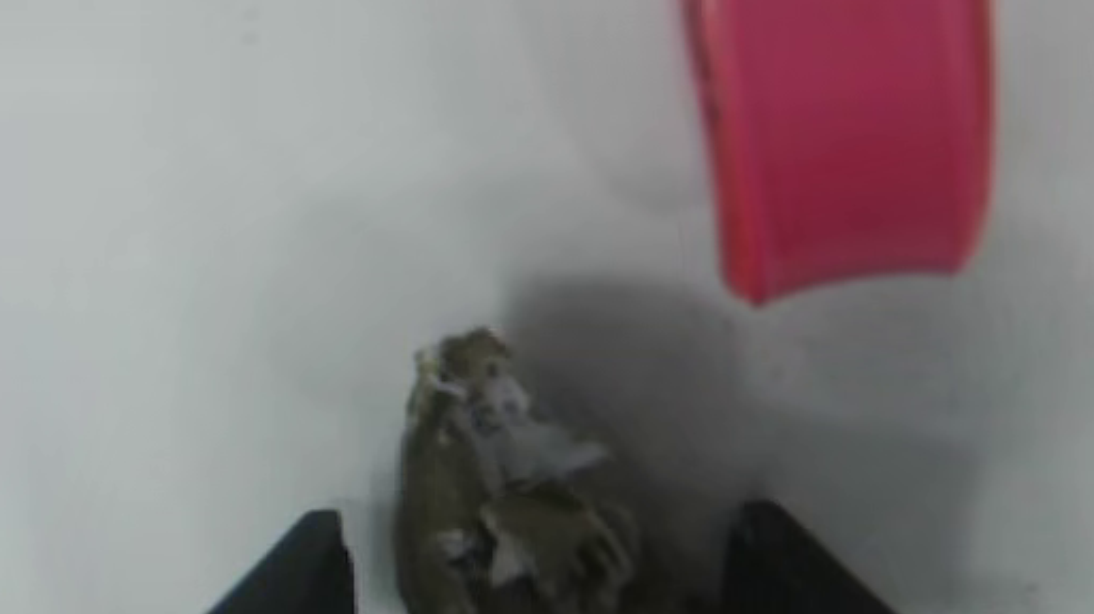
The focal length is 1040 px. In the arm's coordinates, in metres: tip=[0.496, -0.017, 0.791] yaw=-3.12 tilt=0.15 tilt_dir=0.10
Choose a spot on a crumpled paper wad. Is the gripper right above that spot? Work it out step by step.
Crumpled paper wad: at (529, 574)
Where the gripper would land: (533, 537)
Offset right in the picture ≈ 0.002 m
Offset up in the picture ≈ 0.007 m (measured in the arm's xy plane; from this camera angle, the point appears below the landing spot)
Picture right, in the arm's axes = (cos(yaw), sin(yaw)) = (cos(-3.12), sin(-3.12)) = (-1.000, -0.022)
Picture up, in the arm's axes = (-sin(yaw), cos(yaw)) = (0.022, -1.000)
Move = offset right * picture right + offset up * picture up = 0.002 * (-1.000, -0.022) + 0.007 * (0.022, -1.000) = (-0.002, -0.007) m
New position = tip + move = (0.496, -0.017) + (-0.002, -0.007) = (0.494, -0.024) m
Length of the move = sqrt((-0.002)^2 + (-0.007)^2) = 0.007 m
Lined up (within 0.02 m)? 0.007 < 0.02, so yes
